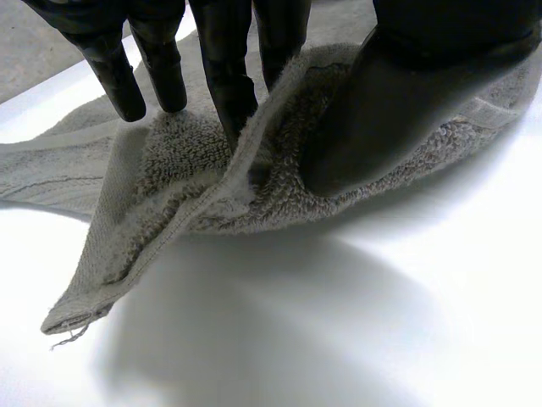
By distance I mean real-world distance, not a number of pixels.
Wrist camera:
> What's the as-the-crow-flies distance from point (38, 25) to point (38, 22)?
4 millimeters
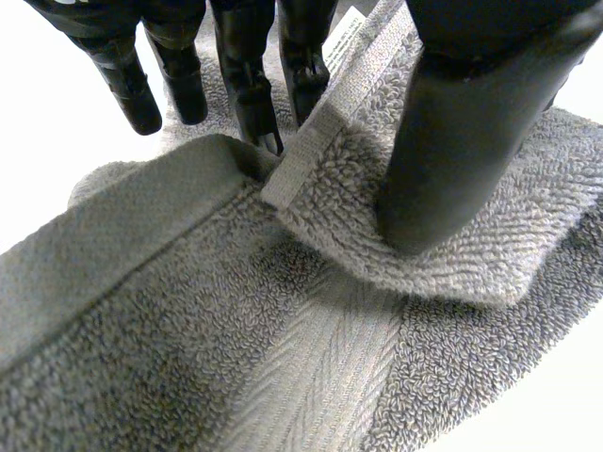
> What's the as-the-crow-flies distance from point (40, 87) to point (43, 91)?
9 millimeters
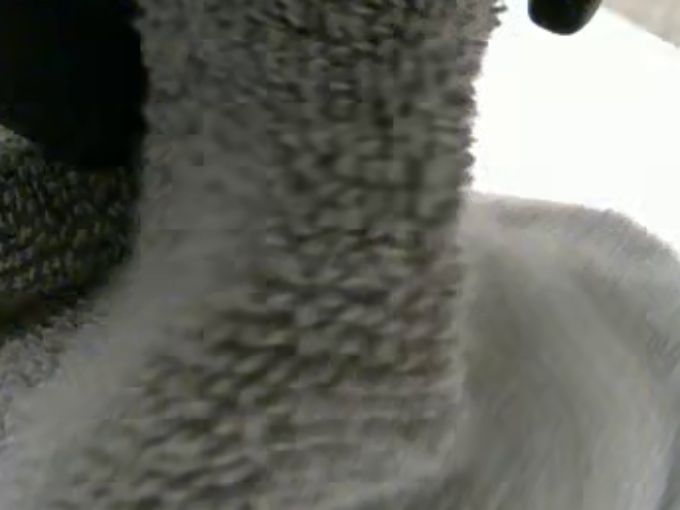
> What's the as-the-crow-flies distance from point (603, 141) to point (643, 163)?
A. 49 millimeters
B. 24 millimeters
B. 24 millimeters
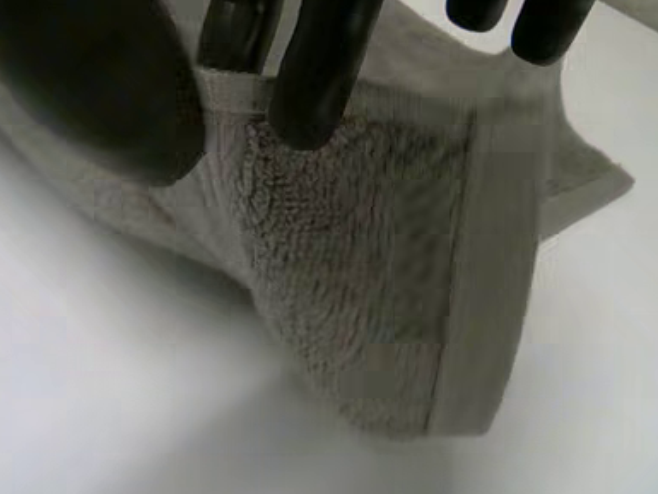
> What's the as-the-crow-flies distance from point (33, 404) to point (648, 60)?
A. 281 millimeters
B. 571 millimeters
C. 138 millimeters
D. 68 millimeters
B. 571 millimeters
